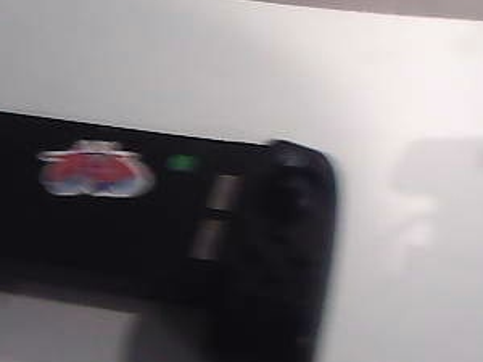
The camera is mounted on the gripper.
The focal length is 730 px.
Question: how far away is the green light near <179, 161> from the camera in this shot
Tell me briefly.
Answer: About 33.5 centimetres from the camera.

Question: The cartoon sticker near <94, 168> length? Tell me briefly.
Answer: 4.7 centimetres or so.

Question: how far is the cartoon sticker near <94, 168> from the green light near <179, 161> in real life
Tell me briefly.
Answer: Estimated: 3.8 centimetres.

